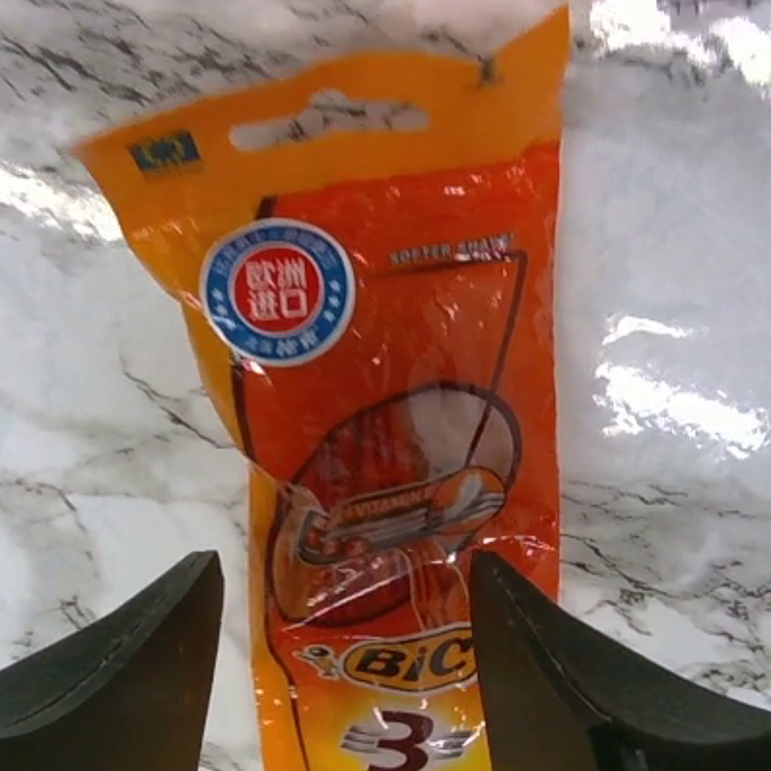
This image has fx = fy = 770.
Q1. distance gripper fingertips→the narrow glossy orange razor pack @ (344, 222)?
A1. 6.5 cm

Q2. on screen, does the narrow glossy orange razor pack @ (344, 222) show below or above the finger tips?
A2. above

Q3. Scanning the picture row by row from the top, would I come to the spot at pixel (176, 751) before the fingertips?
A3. no

